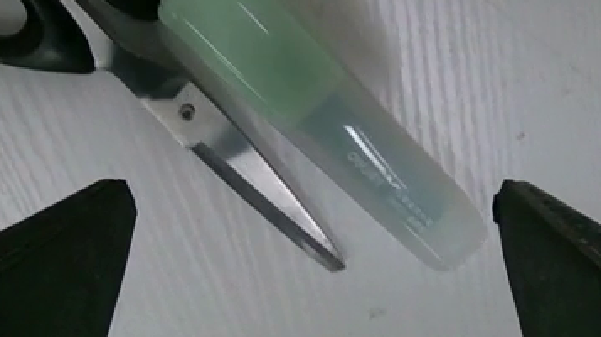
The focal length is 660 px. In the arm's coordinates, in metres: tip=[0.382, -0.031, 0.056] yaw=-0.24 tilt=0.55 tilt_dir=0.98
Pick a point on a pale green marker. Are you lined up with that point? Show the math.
Pale green marker: at (319, 108)
Going straight down, the gripper lands at: (296, 142)
Gap right in the image ≈ 0.006 m
Gap up in the image ≈ 0.010 m
Image right, in the arm's axes = (cos(yaw), sin(yaw)) = (cos(-0.24), sin(-0.24)) = (0.971, -0.238)
Image up, in the arm's axes = (-sin(yaw), cos(yaw)) = (0.238, 0.971)
Move = gap right × image right + gap up × image up = 0.006 × (0.971, -0.238) + 0.010 × (0.238, 0.971) = (0.008, 0.008) m
Target = tip + move = (0.382, -0.031) + (0.008, 0.008) = (0.390, -0.023) m
Length of the move = √(0.008² + 0.008²) = 0.011 m
Lined up (within 0.02 m)? 0.011 < 0.02, so yes
